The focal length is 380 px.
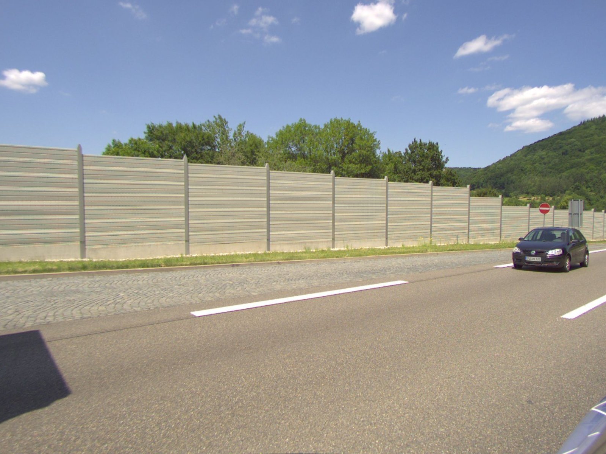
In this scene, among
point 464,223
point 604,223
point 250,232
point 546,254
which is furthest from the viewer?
point 604,223

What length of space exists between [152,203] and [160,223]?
0.84 meters

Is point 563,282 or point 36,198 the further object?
point 36,198

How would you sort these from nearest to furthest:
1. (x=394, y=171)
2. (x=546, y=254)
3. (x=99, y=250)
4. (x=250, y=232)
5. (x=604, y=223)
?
(x=546, y=254), (x=99, y=250), (x=250, y=232), (x=604, y=223), (x=394, y=171)

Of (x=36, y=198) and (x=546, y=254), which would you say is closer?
(x=546, y=254)

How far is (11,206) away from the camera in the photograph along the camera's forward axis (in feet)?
43.8

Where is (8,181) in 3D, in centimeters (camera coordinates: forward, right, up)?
(1327, -1045, 154)

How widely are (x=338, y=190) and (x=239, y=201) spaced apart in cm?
586

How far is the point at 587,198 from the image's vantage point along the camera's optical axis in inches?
1233

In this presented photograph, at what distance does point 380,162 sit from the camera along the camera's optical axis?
176 ft

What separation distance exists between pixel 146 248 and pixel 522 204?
28.3m

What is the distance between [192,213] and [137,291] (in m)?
8.82

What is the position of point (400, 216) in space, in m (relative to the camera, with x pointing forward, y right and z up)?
(23.36, 6.07, 0.60)

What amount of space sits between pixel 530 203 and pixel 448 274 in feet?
80.7

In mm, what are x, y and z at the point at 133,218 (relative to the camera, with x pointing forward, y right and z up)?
(15470, -6967, 327)

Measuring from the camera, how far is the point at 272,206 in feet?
61.4

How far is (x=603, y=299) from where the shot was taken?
7.63m

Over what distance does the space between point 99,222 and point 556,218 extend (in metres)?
35.4

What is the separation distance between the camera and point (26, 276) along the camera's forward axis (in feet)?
31.6

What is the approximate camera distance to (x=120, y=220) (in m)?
15.2

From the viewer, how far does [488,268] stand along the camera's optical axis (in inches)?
504

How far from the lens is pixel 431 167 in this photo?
199 feet

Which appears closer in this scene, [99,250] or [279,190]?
[99,250]
